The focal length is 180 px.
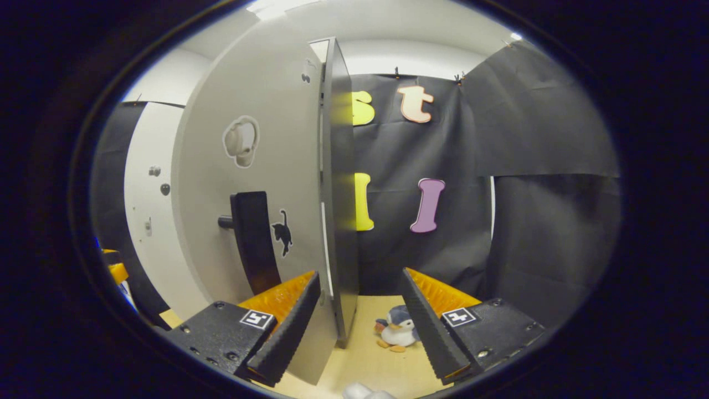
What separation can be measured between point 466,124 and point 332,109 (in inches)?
32.82

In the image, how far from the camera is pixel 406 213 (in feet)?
2.753

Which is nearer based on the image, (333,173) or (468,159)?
(333,173)

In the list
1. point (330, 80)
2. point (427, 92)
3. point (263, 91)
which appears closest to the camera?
point (263, 91)

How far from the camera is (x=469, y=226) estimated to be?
79.7 cm

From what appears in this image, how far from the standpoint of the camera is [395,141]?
31.84 inches

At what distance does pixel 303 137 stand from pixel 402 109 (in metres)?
0.766

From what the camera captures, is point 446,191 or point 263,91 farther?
point 446,191

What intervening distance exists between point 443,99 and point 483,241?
926 mm

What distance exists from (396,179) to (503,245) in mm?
630

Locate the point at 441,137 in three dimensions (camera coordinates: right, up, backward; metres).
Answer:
(0.437, 0.382, -0.773)

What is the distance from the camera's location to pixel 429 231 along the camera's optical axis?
2.752 ft

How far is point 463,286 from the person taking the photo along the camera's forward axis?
2.676 feet

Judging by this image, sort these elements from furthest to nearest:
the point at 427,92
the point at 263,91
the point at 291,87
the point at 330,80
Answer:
1. the point at 427,92
2. the point at 330,80
3. the point at 291,87
4. the point at 263,91

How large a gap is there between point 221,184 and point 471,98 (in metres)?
1.125

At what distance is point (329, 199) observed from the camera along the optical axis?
0.309m

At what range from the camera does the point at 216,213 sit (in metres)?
0.105

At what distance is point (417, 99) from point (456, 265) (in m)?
1.051

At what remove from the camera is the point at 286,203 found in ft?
0.681

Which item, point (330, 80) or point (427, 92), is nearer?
point (330, 80)

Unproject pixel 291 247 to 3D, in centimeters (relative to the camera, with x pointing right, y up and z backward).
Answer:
(-8.3, -6.5, -21.3)

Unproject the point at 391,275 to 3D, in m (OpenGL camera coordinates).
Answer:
(0.196, -0.441, -0.884)

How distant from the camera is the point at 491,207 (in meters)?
0.758
